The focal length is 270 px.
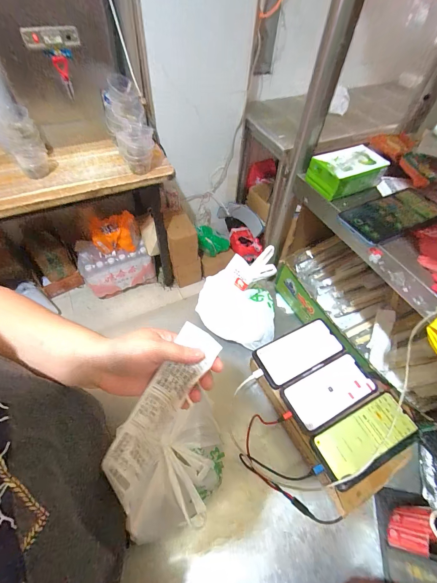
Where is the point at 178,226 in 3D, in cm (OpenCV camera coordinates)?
(-18.9, -30.9, 127.5)

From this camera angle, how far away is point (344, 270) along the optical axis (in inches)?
23.34

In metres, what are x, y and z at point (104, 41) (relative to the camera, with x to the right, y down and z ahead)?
(-0.414, -0.907, 0.975)

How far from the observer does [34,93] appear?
996 mm

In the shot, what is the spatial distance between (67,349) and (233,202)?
1352 millimetres

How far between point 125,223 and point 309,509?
3.989 ft

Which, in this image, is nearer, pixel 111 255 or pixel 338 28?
pixel 338 28

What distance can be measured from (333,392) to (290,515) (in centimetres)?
20.5

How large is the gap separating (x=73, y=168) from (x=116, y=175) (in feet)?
0.61

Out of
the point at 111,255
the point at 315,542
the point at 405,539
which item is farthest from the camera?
the point at 111,255

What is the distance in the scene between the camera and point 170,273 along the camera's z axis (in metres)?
1.54

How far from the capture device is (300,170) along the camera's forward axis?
0.47m

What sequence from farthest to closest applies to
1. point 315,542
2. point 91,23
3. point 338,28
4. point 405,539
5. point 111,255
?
point 111,255 > point 91,23 > point 315,542 > point 405,539 > point 338,28

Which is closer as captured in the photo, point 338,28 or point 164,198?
point 338,28

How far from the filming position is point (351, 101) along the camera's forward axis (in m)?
1.20

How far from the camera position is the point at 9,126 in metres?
0.88

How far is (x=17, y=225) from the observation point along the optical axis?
136.1cm

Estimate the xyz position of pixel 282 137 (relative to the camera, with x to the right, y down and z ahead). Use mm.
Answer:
(246, -593, 1034)

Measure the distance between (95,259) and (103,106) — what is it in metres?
0.66

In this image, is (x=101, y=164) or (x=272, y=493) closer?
(x=272, y=493)

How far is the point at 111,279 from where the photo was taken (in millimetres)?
1394

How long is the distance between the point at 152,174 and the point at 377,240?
834mm

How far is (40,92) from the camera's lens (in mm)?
986
